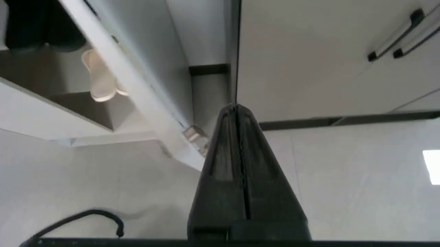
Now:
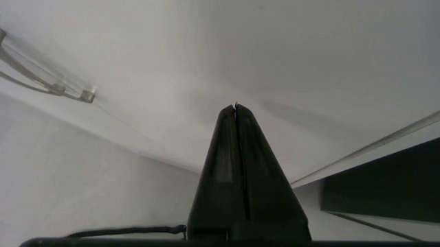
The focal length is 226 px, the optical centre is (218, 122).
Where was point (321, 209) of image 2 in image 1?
hidden
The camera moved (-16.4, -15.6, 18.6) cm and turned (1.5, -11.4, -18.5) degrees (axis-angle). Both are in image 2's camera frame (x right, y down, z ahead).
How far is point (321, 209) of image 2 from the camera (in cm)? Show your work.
In image 1: hidden, so can't triangulate
Depth ≈ 81.1 cm
